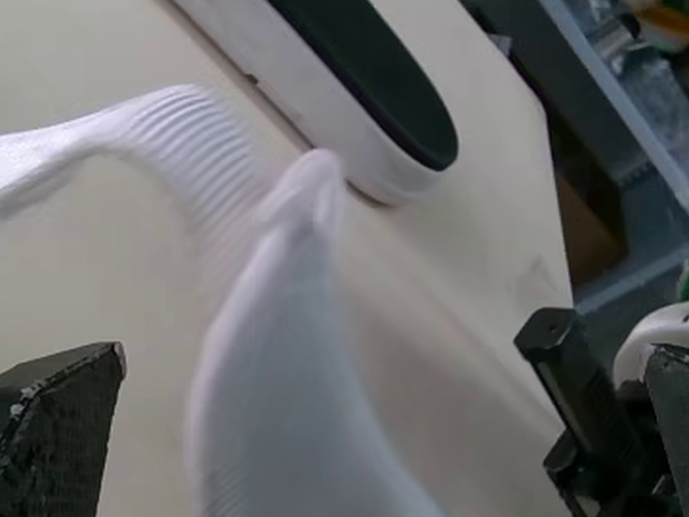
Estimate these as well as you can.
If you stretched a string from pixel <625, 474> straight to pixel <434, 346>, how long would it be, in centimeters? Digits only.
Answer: 10
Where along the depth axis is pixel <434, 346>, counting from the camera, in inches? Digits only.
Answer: 11
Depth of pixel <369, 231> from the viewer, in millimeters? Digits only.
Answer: 285
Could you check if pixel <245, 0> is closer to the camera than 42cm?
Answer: Yes.
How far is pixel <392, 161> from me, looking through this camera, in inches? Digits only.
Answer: 11
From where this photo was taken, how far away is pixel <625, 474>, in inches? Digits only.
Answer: 7
